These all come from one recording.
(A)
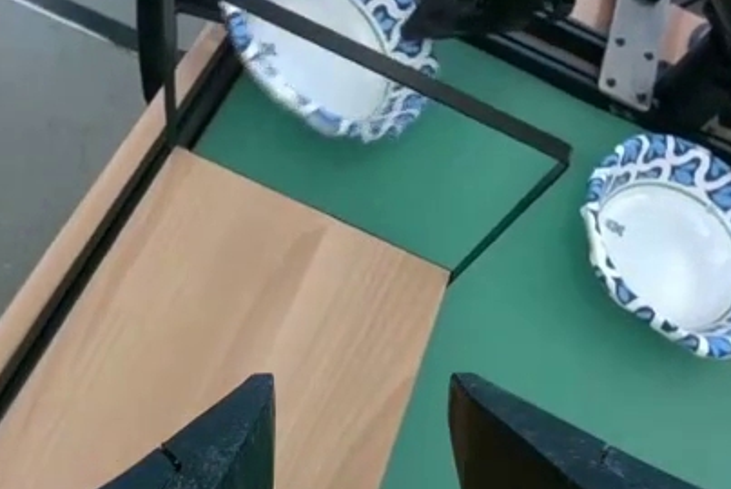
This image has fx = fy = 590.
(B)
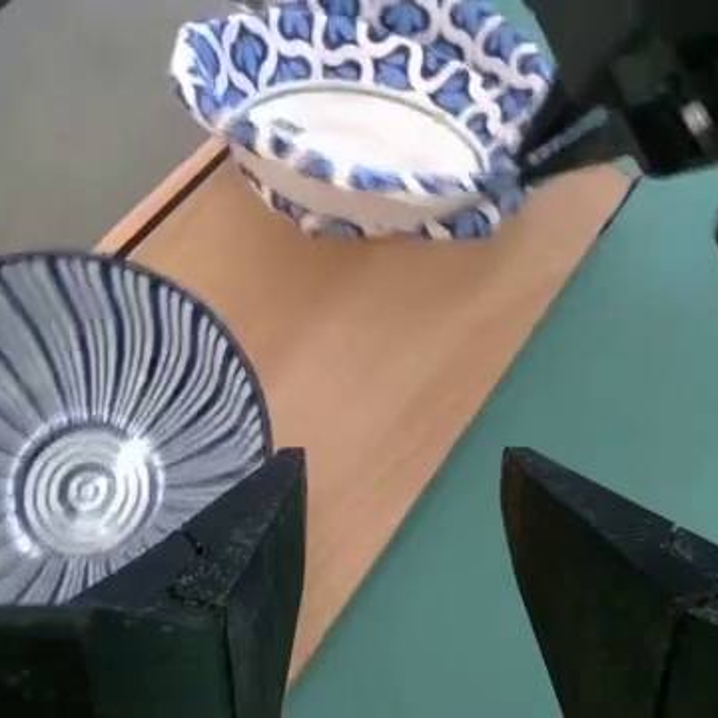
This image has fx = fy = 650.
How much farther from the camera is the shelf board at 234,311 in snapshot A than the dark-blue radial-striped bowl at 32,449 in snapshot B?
5.8 inches
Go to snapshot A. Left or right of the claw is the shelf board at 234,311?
left
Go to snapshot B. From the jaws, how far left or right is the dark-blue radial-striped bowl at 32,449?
left 4.4 inches
